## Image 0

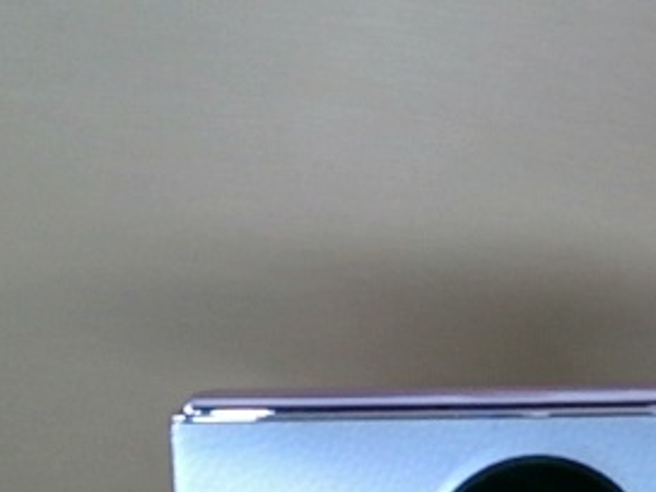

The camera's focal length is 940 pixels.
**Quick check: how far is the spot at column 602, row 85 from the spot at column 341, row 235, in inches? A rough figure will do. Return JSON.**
{"result_in": 3}

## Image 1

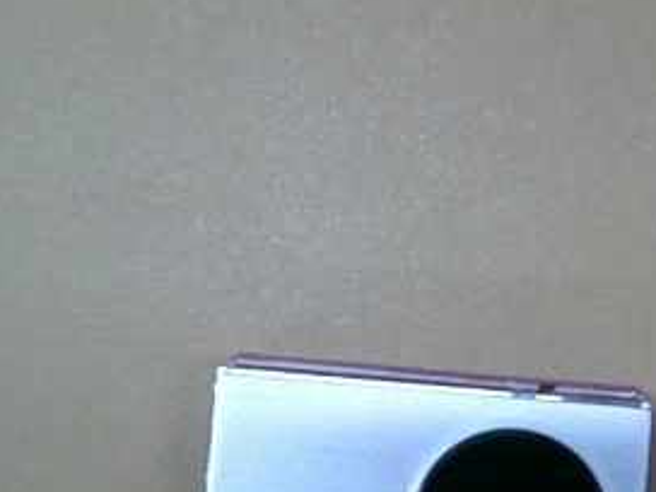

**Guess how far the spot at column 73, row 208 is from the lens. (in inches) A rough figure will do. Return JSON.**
{"result_in": 7}

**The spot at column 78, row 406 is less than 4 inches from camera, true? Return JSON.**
{"result": false}

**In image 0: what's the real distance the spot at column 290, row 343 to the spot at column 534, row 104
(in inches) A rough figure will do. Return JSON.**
{"result_in": 3}

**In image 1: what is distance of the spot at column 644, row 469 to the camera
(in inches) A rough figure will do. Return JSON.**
{"result_in": 5}

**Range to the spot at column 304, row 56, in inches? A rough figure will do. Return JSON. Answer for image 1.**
{"result_in": 7}

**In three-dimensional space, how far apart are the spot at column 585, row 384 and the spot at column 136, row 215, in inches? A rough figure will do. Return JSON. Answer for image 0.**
{"result_in": 5}

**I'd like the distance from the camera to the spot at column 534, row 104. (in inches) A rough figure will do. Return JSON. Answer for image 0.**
{"result_in": 9}

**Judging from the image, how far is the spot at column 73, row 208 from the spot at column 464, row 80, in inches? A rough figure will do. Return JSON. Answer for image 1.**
{"result_in": 3}

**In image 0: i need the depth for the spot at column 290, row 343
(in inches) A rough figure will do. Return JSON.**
{"result_in": 9}

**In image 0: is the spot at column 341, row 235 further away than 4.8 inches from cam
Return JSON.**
{"result": true}

